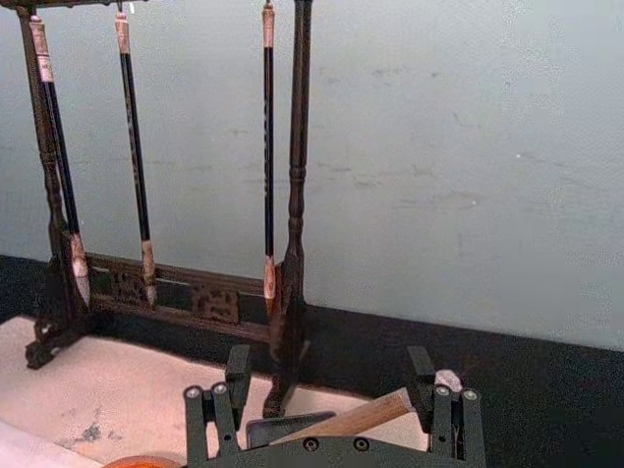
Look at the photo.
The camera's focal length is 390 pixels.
[INFO] distance camera to pixel column 307, row 16: 0.262 metres
[INFO] range to pixel column 103, row 78: 0.495 metres
[INFO] pixel column 250, row 280 observed depth: 0.337 metres
[INFO] pixel column 582, row 306–pixel column 143, row 332 distance: 0.491 metres
[INFO] closest to lens, pixel column 592, row 441 or pixel column 582, row 306: pixel column 592, row 441
[INFO] distance from camera to pixel column 143, row 332: 0.437 metres
